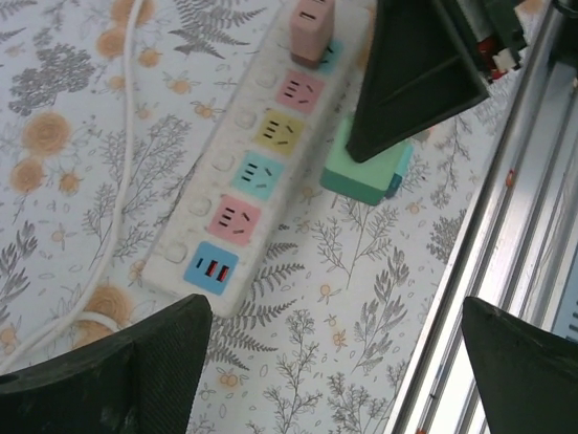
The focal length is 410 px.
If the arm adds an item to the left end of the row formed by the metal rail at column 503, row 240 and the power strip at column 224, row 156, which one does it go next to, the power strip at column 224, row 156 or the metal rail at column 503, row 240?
The power strip

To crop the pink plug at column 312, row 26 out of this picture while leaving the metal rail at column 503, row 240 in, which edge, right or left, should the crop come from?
Left

